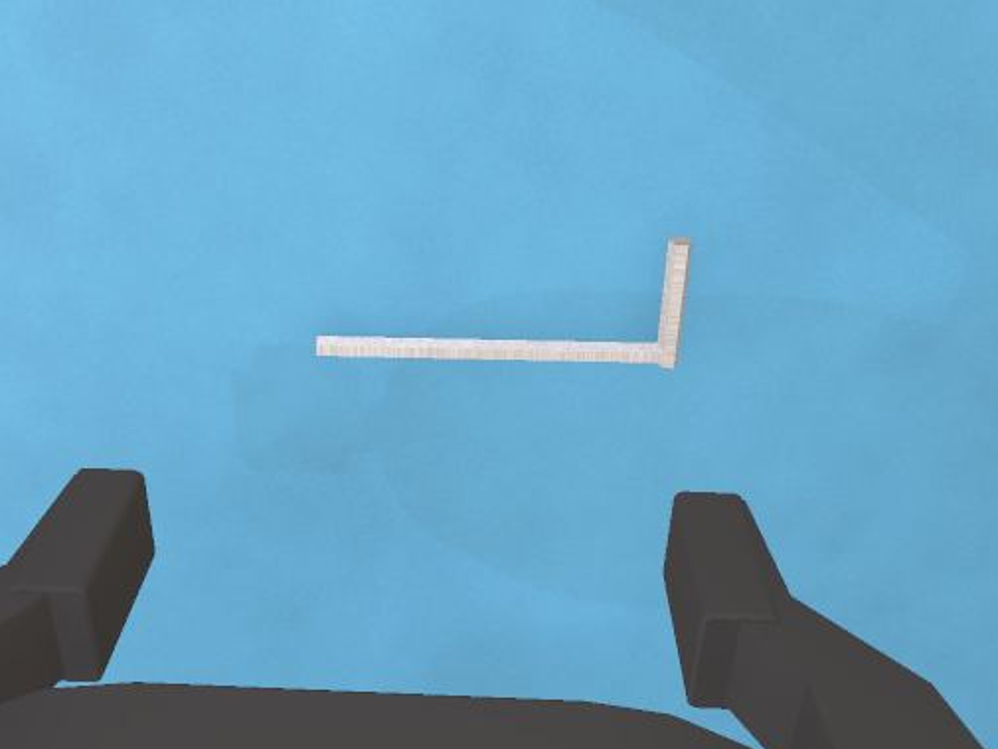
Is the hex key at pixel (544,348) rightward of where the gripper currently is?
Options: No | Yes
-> Yes
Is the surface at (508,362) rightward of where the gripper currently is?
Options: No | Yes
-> Yes
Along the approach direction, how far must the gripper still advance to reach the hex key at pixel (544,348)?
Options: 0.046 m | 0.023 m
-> 0.046 m
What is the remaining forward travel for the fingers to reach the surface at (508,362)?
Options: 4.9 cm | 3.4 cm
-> 4.9 cm
